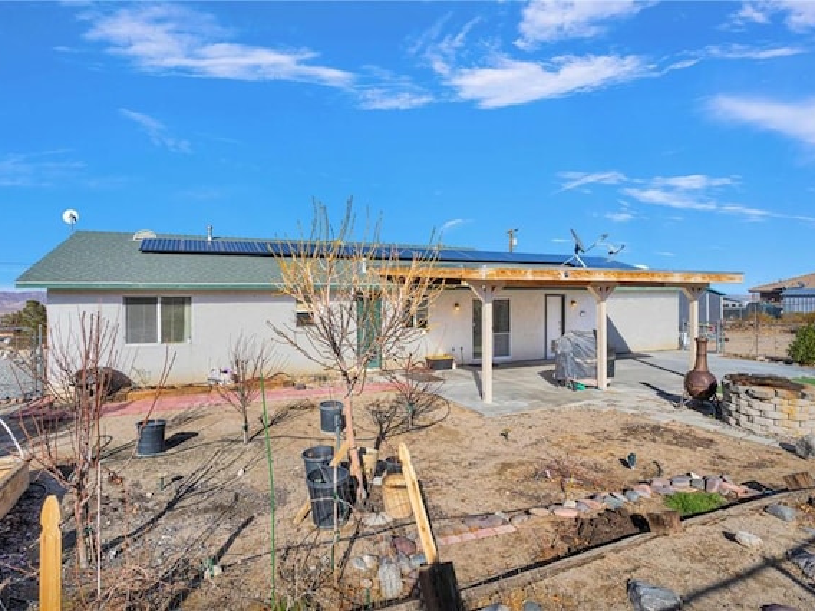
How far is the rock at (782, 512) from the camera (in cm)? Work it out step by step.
Opposite edges: (764, 508), (796, 518)
True size: about 34.7 cm
Size in pixels = sqrt((796 - 764)^2 + (518 - 508)^2) = 34 px
Focal length: about 460 px
Distance = focal length * true size / size in pixels = 460 * 34.7 / 34 = 469.5 cm
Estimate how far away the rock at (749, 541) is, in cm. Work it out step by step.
Opposite edges: (732, 532), (762, 547)
True size: about 29.8 cm
Size in pixels = sqrt((762 - 732)^2 + (547 - 532)^2) = 34 px
Distance = focal length * true size / size in pixels = 460 * 29.8 / 34 = 403.2 cm
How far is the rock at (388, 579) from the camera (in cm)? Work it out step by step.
Opposite edges: (386, 559), (392, 598)
True size: about 30.9 cm
Size in pixels = sqrt((392 - 386)^2 + (598 - 559)^2) = 39 px
Distance = focal length * true size / size in pixels = 460 * 30.9 / 39 = 364.5 cm
